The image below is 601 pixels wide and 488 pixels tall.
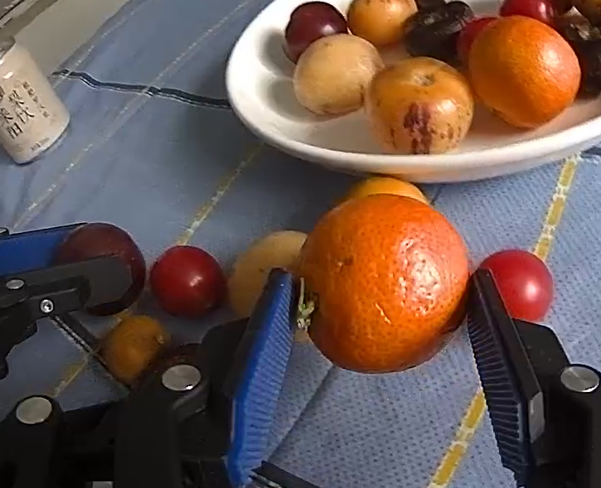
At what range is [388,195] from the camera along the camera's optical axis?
12.3 cm

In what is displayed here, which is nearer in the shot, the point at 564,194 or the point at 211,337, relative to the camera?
the point at 211,337

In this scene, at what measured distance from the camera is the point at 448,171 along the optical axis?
0.559 ft

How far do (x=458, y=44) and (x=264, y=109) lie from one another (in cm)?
10.2

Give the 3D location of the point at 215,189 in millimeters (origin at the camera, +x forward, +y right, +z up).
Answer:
(265, -45, 28)

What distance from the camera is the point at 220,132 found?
0.300 metres

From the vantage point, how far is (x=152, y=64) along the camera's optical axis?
0.410 m

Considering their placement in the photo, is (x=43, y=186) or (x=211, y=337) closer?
(x=211, y=337)

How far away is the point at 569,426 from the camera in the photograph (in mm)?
72

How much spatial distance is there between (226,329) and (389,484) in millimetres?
80

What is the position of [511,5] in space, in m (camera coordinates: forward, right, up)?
(0.222, 0.105, 0.119)

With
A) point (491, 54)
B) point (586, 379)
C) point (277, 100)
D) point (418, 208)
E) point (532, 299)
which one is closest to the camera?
point (586, 379)

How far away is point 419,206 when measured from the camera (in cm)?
12.0

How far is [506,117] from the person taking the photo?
185 mm

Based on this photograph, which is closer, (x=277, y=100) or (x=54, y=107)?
(x=277, y=100)

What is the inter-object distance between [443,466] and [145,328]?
0.120 meters

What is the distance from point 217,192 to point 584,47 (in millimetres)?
192

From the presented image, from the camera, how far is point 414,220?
0.378 ft

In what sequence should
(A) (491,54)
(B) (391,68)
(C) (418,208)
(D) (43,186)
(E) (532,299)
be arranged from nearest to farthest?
(C) (418,208) < (E) (532,299) < (A) (491,54) < (B) (391,68) < (D) (43,186)

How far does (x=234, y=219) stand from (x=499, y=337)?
0.556 feet

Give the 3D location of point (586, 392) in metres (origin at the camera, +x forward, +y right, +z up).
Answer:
(0.072, 0.045, -0.026)

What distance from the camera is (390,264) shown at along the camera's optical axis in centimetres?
11.1

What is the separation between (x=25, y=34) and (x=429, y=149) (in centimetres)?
135.7
